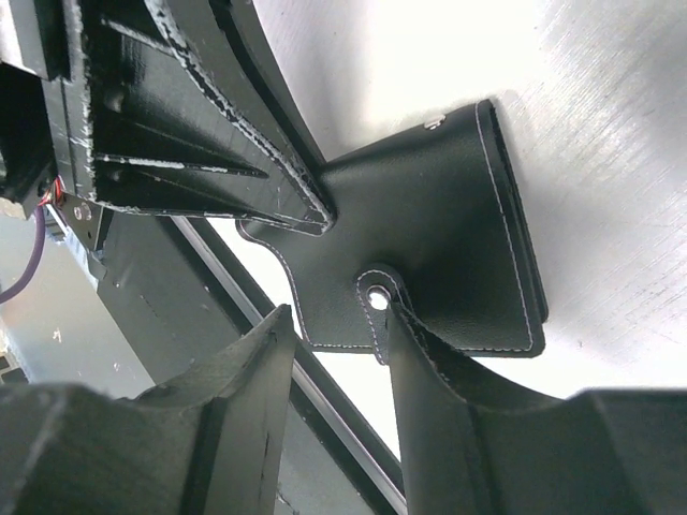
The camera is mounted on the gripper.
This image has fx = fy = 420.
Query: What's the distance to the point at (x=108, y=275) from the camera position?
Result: 12.5 in.
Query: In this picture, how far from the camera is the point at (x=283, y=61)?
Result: 6.9 in.
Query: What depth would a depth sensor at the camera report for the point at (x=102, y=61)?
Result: 3.9 in.
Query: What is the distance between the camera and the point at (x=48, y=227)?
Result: 14.8 in.
